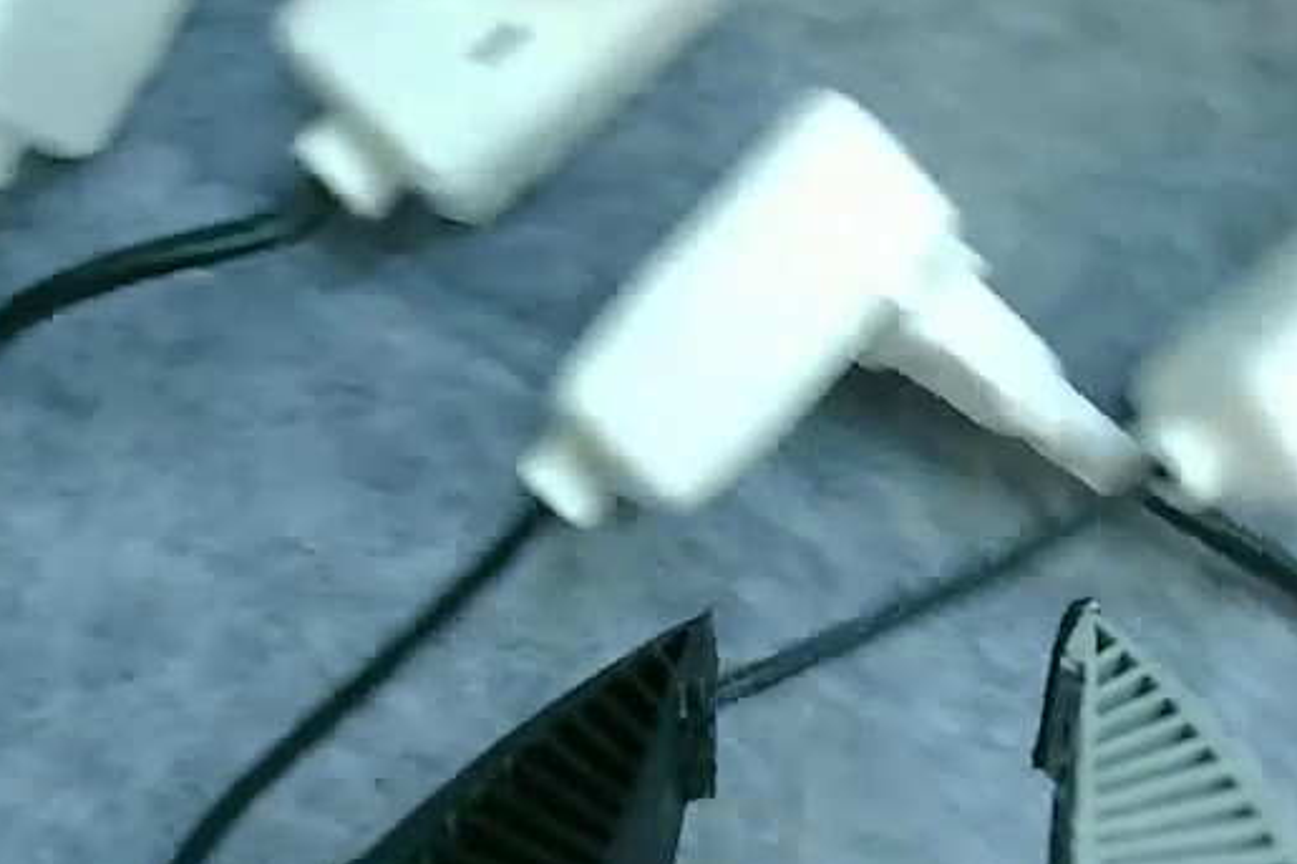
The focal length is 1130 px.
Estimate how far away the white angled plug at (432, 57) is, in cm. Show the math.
True span: about 4.7 cm
Endpoints: (290, 57), (673, 57)
Span in pixels = 673 - 290 = 383 px
Depth = focal length * true span / span in pixels = 1130 * 4.7 / 383 = 13.9 cm
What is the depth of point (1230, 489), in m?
0.146
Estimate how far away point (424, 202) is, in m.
0.151
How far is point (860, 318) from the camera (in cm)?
12.9
